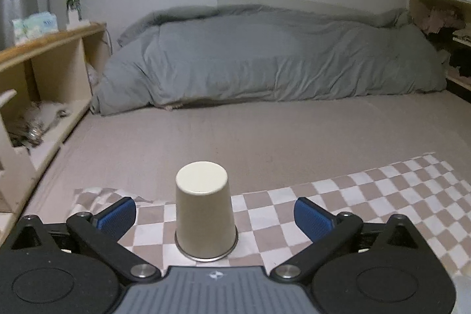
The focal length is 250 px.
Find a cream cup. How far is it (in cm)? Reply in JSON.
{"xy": [204, 211], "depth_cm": 25.1}
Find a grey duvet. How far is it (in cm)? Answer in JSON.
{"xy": [265, 57], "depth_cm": 88.7}
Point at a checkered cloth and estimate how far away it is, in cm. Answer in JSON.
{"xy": [364, 198], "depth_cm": 34.6}
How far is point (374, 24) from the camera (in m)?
1.134
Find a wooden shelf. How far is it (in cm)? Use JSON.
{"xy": [19, 73], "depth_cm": 68.4}
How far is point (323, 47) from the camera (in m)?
0.968
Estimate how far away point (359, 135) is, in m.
0.672
